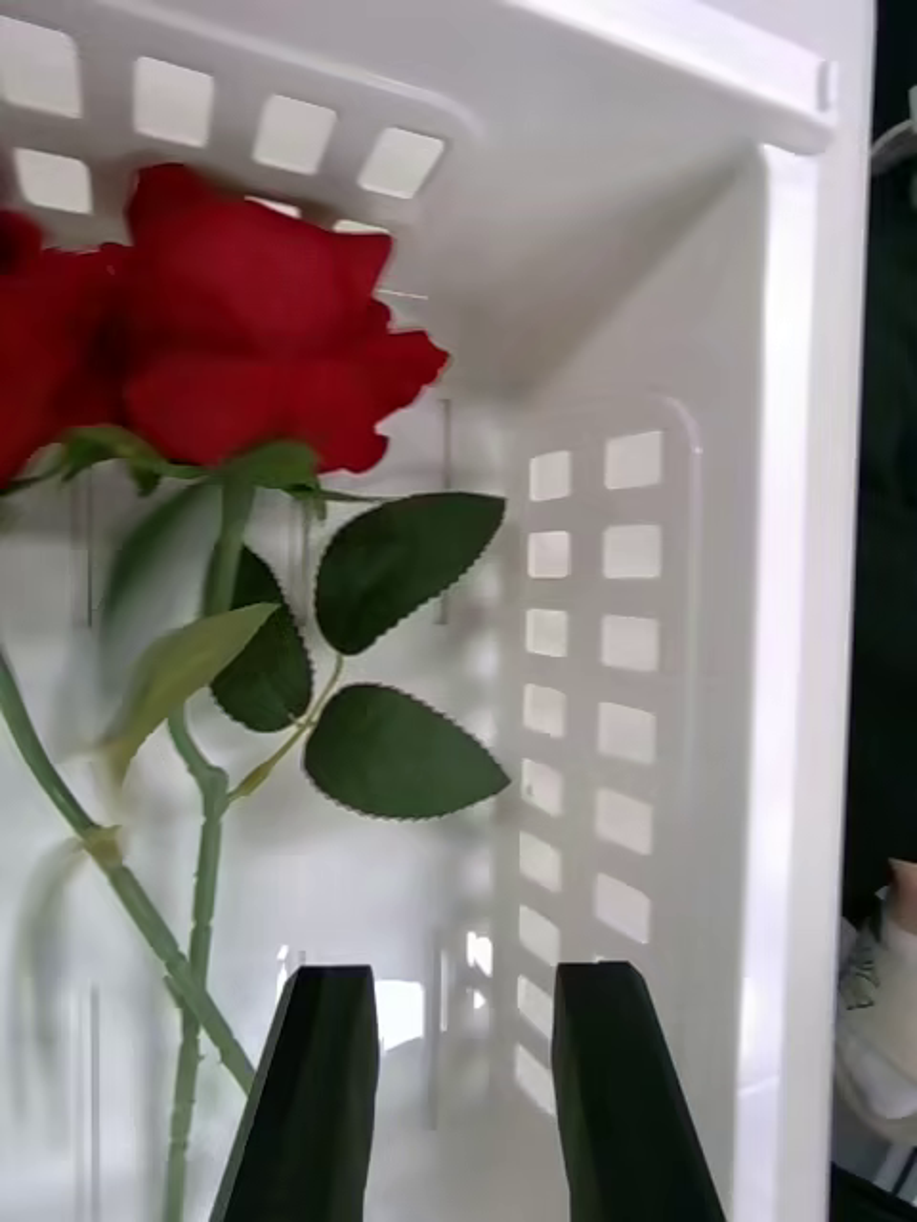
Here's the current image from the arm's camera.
Prompt: Could you tell me the width of the big leaf at [367, 749]? Reply in plain English.
Response: Width-wise, the big leaf at [367, 749] comes in at 31 mm.

Prompt: Give me the longest visible dimension of the big leaf at [367, 749]. Reply in plain English.
Response: Measured along its longest side, the big leaf at [367, 749] is about 47 mm.

Prompt: How far does the rose at [224, 325] lie from the point of view of this shot? Reply in plain English.
Response: The rose at [224, 325] lies at roughly 153 mm from the camera.

Prompt: I'm wondering how far the big leaf at [367, 749] is from the green stem at [125, 884]. Reply in plain English.
Response: The distance of the green stem at [125, 884] from the big leaf at [367, 749] is about 82 mm.

